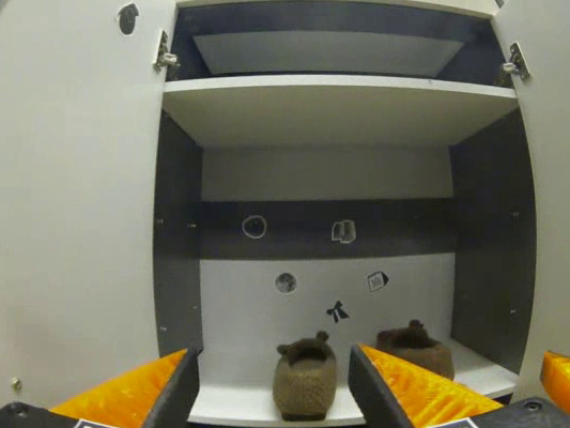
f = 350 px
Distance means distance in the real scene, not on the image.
Euclidean the spot at column 305, row 401–the spot at column 56, row 371: 292 millimetres
the spot at column 524, row 25 z-depth: 307 millimetres
the spot at column 338, row 396–the spot at column 400, row 52 distance: 658 millimetres
the spot at column 338, row 396 camera distance: 435 millimetres
farther item, the spot at column 400, row 52 vs the spot at column 56, row 371: The spot at column 400, row 52
the spot at column 305, row 401 camera depth: 359 millimetres
3D dist the spot at column 524, row 25 to the spot at column 344, row 326: 623 millimetres
the spot at column 255, row 347 depth: 566 millimetres
